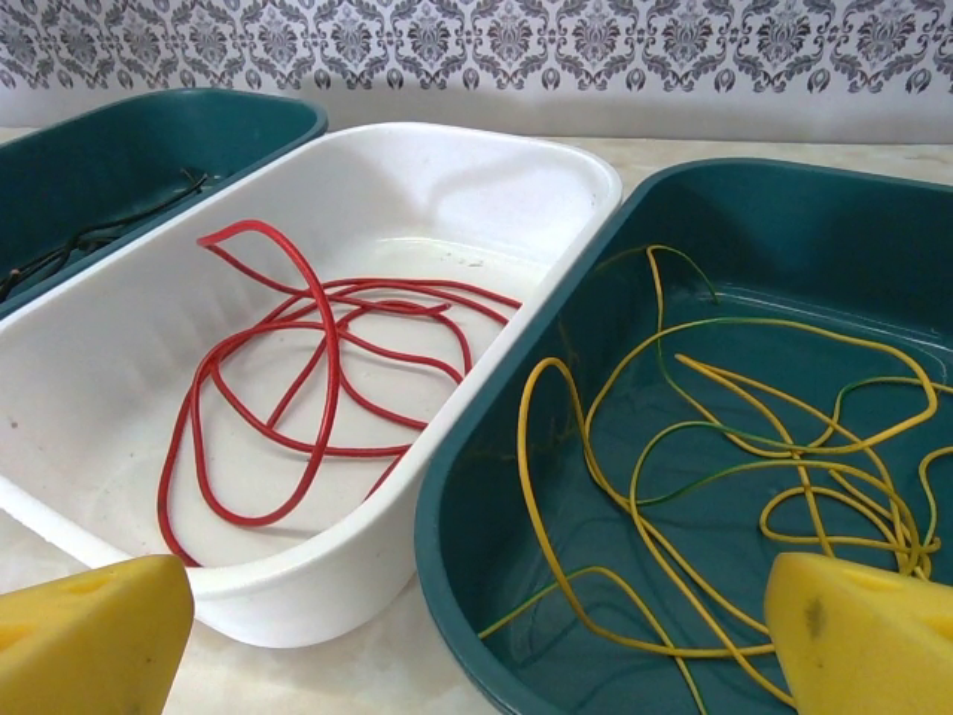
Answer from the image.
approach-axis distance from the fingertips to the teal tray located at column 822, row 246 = 17.7 centimetres
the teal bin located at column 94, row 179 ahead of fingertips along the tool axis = 30.5 centimetres
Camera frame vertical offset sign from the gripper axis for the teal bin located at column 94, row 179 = up
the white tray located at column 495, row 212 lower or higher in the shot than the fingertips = higher
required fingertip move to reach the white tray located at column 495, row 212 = right 1.0 centimetres, up 1.0 centimetres, forward 24.4 centimetres
